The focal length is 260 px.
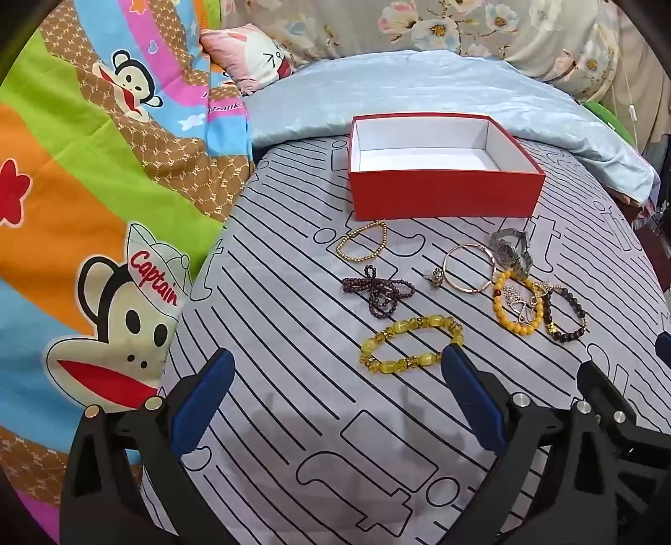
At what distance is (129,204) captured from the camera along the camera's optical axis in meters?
0.23

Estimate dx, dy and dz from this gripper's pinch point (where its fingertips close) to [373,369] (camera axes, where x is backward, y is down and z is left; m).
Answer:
(-0.063, 0.043, -0.031)

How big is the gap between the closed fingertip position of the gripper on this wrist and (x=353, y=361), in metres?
0.08

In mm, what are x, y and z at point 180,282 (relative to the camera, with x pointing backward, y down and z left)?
(-291, 13, 202)

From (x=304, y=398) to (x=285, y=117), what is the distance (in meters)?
0.53

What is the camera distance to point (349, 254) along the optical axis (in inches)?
10.54

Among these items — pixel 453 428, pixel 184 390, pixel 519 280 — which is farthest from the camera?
pixel 519 280

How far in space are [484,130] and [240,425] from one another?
51.4 cm

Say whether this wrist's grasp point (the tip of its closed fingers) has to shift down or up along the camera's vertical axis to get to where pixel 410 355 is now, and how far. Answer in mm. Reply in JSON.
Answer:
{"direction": "down", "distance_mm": 33}

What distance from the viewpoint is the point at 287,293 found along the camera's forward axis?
0.25 meters

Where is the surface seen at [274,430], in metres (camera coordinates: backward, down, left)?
(-0.176, 0.128, 0.049)

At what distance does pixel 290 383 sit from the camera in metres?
0.20

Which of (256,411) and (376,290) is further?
(376,290)

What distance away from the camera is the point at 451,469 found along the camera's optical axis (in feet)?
0.43

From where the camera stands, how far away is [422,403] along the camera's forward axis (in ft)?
0.56

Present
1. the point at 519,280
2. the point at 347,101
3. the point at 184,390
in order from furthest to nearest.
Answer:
the point at 347,101, the point at 519,280, the point at 184,390

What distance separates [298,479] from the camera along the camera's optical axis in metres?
0.15

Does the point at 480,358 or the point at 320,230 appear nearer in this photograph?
the point at 480,358

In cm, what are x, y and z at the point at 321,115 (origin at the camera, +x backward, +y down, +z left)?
(-44.2, -30.9, 2.7)

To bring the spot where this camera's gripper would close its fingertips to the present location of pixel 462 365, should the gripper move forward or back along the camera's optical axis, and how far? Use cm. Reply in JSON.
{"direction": "back", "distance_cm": 4.3}

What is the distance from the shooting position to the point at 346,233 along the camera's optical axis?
28.8cm

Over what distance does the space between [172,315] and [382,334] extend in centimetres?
24.1

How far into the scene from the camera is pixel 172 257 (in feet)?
0.90

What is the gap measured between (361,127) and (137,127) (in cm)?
37.1

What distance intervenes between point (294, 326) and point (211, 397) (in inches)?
5.85

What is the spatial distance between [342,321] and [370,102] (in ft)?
1.55

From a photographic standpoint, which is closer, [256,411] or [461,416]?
[461,416]
